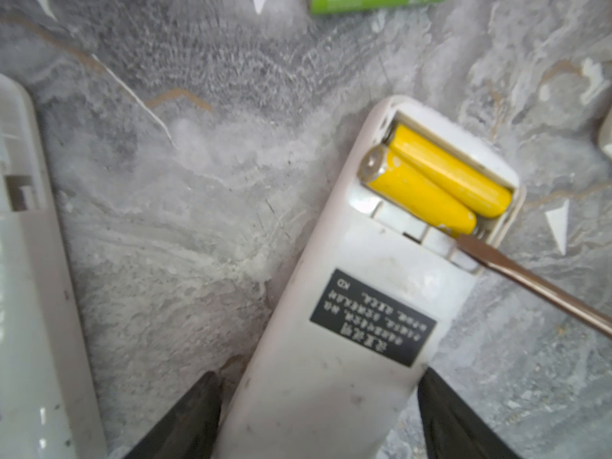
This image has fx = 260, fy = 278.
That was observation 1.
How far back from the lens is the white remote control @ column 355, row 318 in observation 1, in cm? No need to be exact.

8 centimetres

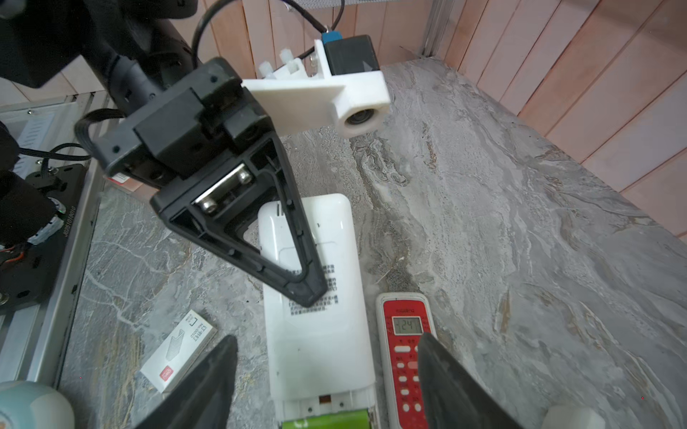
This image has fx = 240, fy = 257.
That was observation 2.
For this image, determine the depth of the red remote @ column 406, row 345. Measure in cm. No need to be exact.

22 centimetres

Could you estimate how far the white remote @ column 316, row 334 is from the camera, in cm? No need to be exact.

12 centimetres

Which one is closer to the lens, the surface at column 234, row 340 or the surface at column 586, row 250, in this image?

the surface at column 234, row 340

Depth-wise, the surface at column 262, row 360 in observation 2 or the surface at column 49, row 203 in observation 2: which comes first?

the surface at column 262, row 360 in observation 2

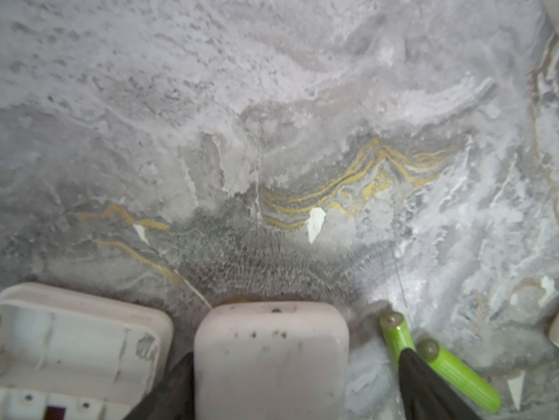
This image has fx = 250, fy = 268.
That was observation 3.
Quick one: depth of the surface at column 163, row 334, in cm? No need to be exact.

9 centimetres

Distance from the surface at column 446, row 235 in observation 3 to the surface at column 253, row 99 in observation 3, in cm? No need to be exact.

9 centimetres

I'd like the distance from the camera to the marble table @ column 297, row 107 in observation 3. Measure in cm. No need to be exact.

9 centimetres

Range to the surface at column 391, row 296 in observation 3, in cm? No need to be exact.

10 centimetres

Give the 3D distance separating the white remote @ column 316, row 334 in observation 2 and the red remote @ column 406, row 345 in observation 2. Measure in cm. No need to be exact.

14 centimetres

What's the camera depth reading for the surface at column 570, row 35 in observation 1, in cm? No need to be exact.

9 centimetres

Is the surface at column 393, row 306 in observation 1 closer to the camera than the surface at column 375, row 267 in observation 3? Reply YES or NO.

YES

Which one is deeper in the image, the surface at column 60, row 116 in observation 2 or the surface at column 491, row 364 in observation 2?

the surface at column 60, row 116 in observation 2

